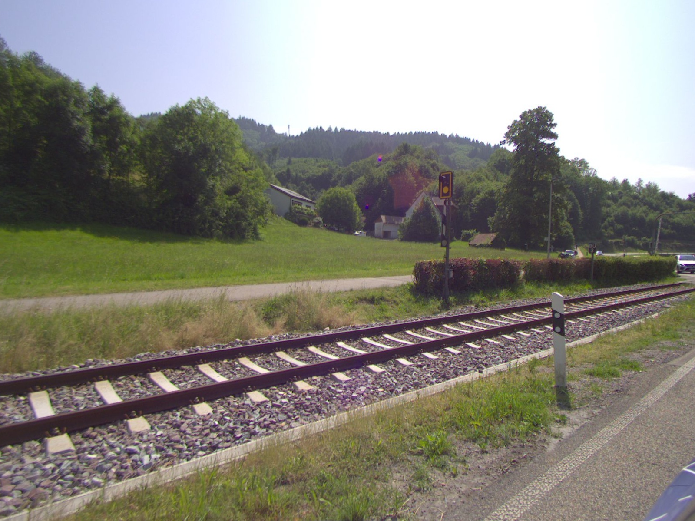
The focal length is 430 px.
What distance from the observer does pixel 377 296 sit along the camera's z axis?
43.3 feet

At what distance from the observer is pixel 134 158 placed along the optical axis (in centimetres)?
5601

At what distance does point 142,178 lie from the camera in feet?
163

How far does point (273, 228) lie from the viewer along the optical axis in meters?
72.7

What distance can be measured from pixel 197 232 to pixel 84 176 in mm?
11901

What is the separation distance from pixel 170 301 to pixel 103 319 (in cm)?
157

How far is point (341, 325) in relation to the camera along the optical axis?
10.2m

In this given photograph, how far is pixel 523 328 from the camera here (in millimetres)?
9557

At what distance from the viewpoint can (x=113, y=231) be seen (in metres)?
41.3

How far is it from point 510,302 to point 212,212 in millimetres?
44381

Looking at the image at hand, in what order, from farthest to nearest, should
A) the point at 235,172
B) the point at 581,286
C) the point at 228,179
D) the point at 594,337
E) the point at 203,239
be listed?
the point at 228,179
the point at 235,172
the point at 203,239
the point at 581,286
the point at 594,337

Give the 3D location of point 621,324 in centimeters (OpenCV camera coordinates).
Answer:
(644, 146, 1010)

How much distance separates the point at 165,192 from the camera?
153 feet

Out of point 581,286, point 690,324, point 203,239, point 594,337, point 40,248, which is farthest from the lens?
point 203,239

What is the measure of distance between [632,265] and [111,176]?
50.9 m

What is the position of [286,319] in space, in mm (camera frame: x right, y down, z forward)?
(-1455, 1360, 10404)

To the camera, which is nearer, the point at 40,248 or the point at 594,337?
the point at 594,337

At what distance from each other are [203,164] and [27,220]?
19880 mm

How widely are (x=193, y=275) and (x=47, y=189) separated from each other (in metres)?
30.7

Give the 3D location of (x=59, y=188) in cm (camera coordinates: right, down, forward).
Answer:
(-2689, -644, 4030)

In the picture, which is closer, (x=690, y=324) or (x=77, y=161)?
(x=690, y=324)

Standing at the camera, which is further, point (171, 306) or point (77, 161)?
point (77, 161)

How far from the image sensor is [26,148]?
40658 millimetres
